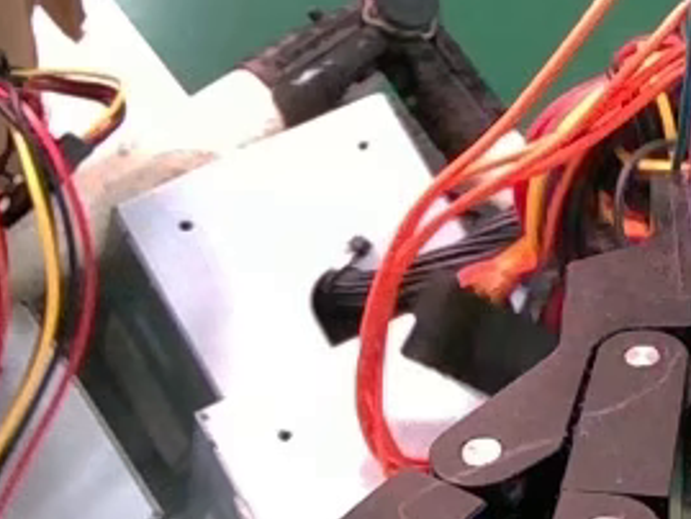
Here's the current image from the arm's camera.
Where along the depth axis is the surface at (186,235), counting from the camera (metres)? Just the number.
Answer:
0.324
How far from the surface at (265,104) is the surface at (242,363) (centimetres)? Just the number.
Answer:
12.9
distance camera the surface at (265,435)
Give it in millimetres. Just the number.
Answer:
318
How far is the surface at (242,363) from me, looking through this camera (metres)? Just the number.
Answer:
0.320
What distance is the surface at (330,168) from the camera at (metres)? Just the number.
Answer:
0.339
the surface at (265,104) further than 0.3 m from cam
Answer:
Yes.
